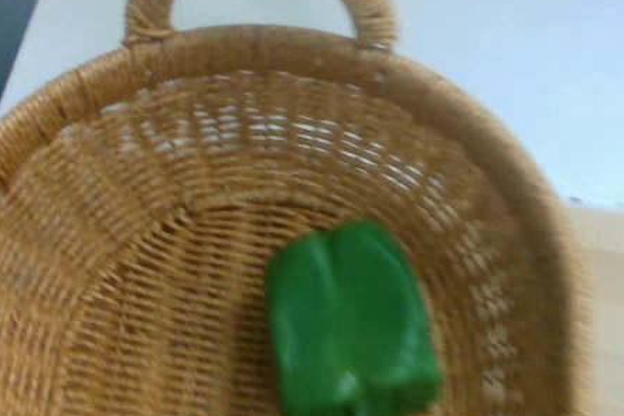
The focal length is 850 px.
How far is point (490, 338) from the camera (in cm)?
36.1
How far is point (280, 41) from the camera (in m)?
0.35
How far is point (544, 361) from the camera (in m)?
0.32
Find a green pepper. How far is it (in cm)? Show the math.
Pixel: (350, 331)
Edge pixels: (273, 351), (427, 314)
Apparent span = √((427 − 273)² + (351 − 314)²) = 158 px
Actual span ≈ 5.9 cm
Distance from the camera = focal length × actual span / apparent span = 850 × 5.9 / 158 = 31.7 cm
